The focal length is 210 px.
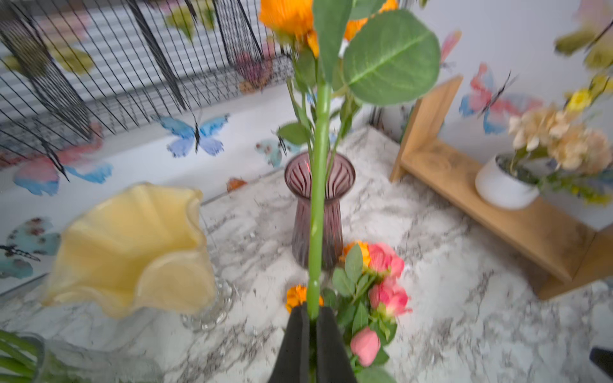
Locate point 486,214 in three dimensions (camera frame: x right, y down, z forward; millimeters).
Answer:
(346, 34, 419)

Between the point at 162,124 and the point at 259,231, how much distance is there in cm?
27.5

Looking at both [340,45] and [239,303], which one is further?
[239,303]

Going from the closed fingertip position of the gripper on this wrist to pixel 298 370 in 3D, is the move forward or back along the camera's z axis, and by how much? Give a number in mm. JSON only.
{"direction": "back", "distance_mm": 35}

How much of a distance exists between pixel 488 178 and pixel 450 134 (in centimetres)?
25.5

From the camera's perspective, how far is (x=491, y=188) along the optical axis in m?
0.421

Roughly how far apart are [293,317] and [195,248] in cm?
17.1

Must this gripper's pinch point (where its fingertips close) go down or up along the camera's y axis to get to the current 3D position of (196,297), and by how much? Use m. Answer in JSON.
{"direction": "down", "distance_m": 0.082}

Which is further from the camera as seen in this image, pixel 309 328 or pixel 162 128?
pixel 162 128

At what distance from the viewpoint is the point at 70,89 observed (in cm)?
31.6

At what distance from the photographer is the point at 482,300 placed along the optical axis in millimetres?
394

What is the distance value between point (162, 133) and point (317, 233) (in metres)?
0.470

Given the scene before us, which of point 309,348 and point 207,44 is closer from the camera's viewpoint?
point 309,348

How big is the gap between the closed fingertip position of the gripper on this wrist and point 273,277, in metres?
0.344

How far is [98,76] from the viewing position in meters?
0.328

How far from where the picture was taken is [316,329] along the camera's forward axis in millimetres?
76

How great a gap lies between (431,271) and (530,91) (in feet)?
1.380

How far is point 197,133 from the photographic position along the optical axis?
0.456 metres

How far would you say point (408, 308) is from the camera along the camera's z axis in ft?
1.242

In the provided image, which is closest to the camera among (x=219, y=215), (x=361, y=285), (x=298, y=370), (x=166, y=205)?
(x=298, y=370)

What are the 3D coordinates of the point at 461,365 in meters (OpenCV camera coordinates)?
(0.239, 0.251, 0.336)

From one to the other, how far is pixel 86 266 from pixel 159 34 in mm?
332

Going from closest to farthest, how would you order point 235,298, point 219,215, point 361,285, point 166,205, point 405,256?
point 166,205
point 361,285
point 235,298
point 405,256
point 219,215

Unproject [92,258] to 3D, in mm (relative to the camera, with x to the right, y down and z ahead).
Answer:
(-225, 61, 222)

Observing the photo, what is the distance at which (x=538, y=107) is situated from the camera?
1.507 feet

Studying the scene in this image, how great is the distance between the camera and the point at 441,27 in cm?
54.6

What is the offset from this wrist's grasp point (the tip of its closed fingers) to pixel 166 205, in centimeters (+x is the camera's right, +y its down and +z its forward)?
(-17.7, -3.9, 17.0)
